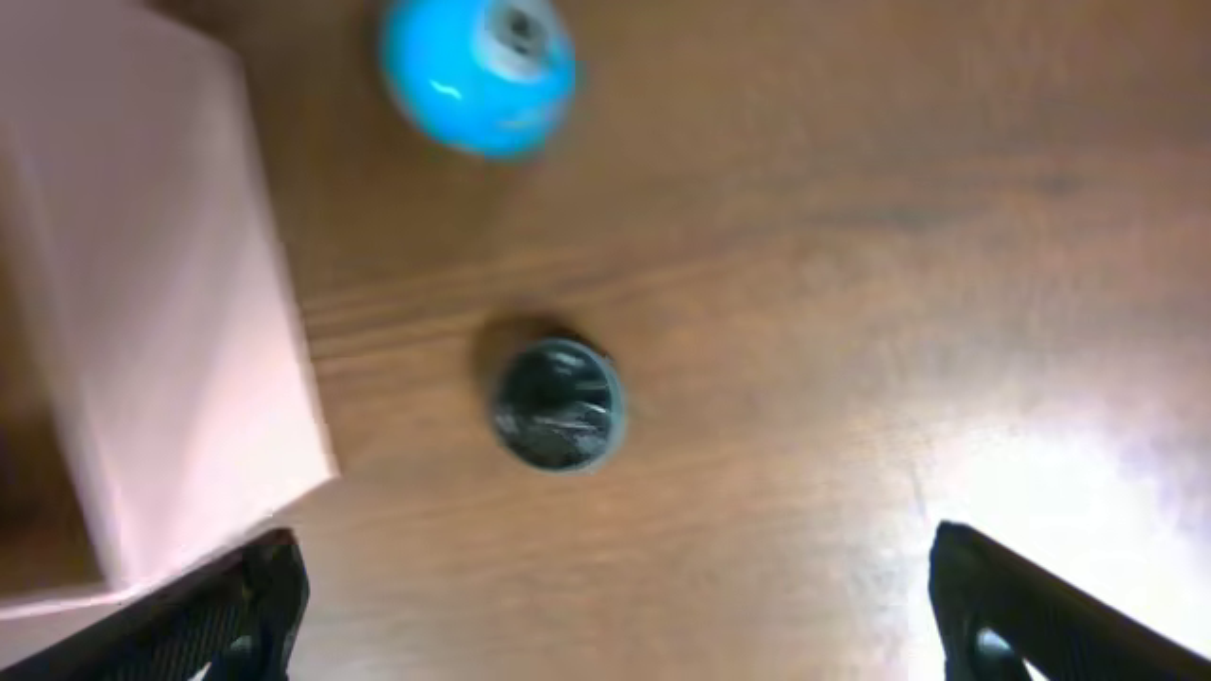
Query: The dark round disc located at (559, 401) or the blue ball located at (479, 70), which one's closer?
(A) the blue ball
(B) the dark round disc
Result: A
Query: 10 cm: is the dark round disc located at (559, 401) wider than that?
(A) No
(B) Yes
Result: A
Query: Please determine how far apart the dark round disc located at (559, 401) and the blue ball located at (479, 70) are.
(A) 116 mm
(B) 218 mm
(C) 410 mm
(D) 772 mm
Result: A
